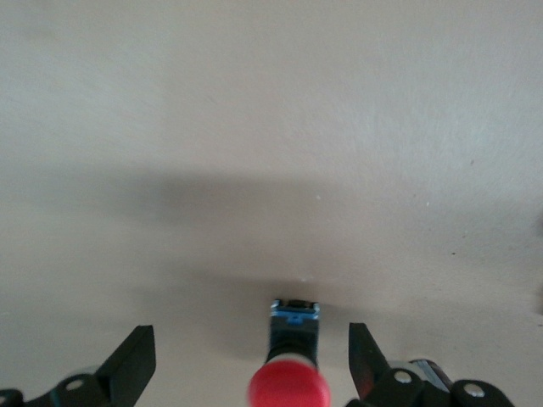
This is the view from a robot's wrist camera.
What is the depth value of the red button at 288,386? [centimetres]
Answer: Somewhere near 15.0 centimetres.
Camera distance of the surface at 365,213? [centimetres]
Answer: Looks like 20.6 centimetres.
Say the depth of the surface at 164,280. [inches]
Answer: Its depth is about 8.9 inches.
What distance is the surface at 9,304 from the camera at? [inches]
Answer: Around 9.5 inches.
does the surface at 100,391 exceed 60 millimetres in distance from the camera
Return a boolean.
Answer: True
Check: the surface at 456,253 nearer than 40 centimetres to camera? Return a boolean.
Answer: True
